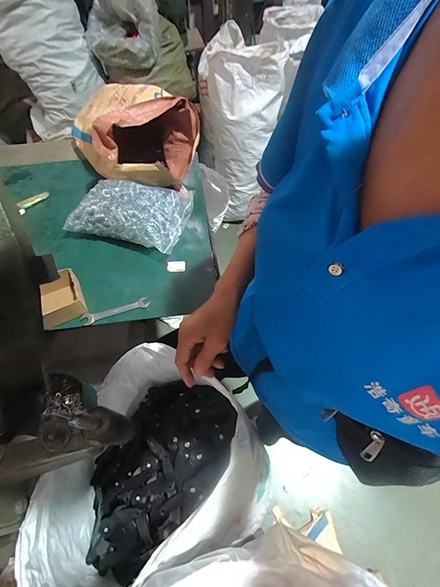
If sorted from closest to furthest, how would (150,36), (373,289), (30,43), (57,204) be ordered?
(373,289) < (57,204) < (30,43) < (150,36)

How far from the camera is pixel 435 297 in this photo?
15.4 centimetres

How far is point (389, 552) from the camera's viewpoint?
3.113 feet

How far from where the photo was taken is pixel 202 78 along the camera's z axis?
59.78 inches

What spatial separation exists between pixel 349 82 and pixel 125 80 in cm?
164.2

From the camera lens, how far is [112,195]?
0.649m

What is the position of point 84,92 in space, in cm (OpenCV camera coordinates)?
(-71.3, -105.1, 147.7)

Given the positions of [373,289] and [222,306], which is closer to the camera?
[373,289]

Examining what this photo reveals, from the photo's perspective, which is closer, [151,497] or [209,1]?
[151,497]

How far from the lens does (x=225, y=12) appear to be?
4.444 feet

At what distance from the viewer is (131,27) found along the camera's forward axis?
4.232 feet

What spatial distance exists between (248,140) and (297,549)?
1.459 meters

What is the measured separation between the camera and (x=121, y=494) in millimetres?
518

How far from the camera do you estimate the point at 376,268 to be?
0.567ft

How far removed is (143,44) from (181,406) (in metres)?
1.488

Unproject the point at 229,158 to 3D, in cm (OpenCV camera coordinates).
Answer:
(5.0, -74.3, 155.4)

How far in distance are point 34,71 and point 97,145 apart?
883mm

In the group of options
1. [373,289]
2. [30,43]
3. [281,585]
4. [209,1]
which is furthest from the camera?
[209,1]

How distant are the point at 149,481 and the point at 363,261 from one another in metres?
0.559

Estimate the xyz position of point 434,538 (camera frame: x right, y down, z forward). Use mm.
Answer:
(716, 818, 941)

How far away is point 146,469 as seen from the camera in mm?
539

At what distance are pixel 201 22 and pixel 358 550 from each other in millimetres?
2465

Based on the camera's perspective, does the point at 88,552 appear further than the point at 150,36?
No
